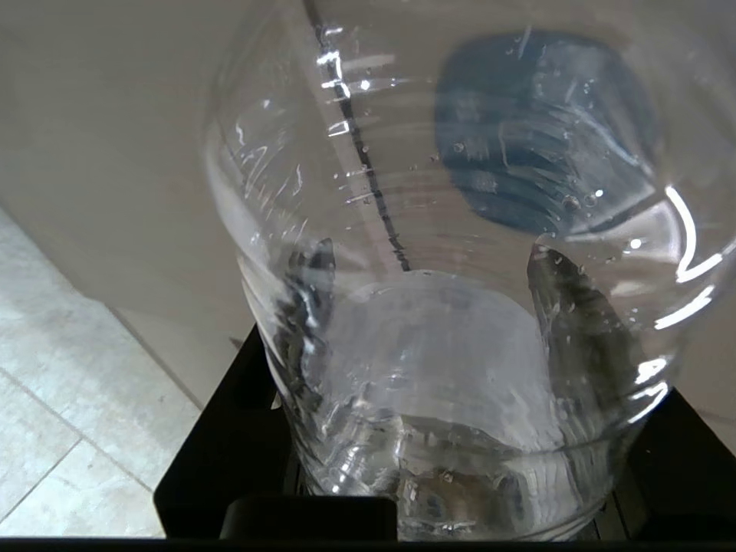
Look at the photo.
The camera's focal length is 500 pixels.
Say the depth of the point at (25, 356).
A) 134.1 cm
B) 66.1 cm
B)
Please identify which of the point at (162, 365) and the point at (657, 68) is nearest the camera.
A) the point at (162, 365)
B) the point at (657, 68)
B)
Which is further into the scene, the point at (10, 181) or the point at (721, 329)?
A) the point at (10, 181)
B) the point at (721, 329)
A)
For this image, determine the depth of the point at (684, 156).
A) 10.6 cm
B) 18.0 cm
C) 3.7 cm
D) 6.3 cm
B)
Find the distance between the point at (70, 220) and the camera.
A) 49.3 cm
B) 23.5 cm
A)
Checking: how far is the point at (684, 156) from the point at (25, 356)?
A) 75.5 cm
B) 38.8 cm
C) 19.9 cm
A)
